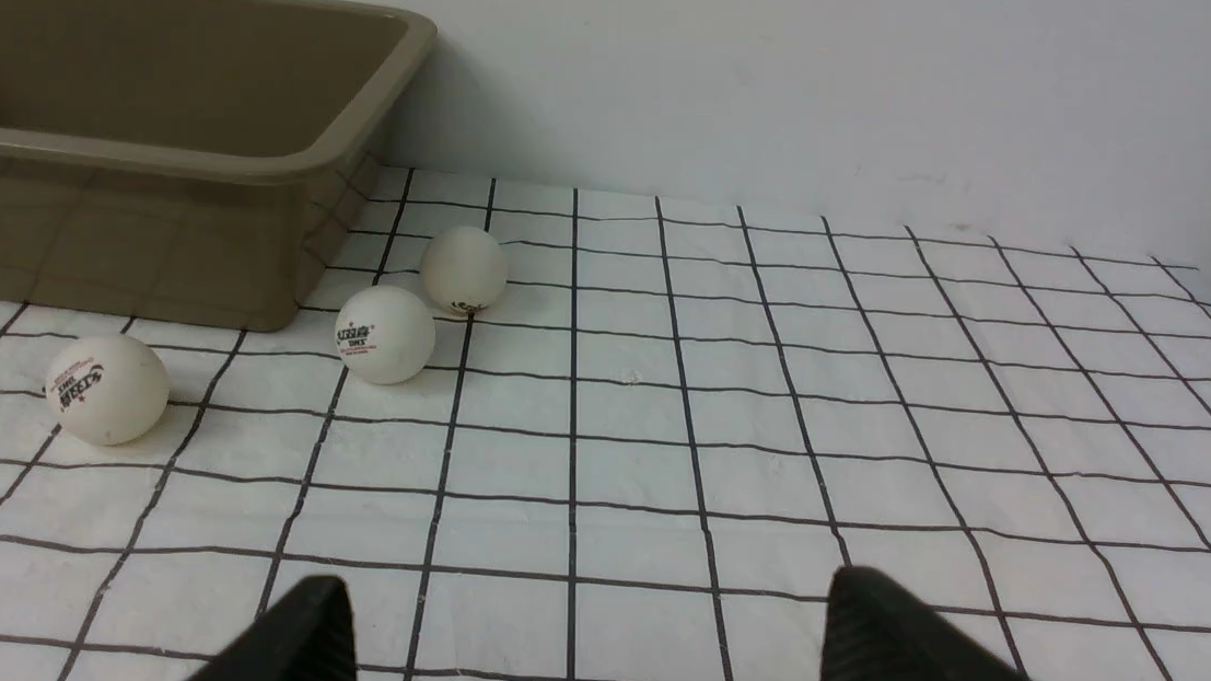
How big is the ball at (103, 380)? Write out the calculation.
Real size ≈ 3.9 cm
Opposite edges: (79, 339), (137, 437)
Apparent size = √((137 - 79)² + (437 - 339)²) = 114 px
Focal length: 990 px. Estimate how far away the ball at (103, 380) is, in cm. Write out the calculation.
Distance from the camera = focal length × real size / apparent size = 990 × 3.9 / 114 = 33.9 cm
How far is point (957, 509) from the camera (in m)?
0.375
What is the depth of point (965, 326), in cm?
49.1
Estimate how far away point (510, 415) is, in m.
0.397
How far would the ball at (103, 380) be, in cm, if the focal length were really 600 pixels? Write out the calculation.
Distance from the camera = focal length × real size / apparent size = 600 × 3.9 / 114 = 20.5 cm
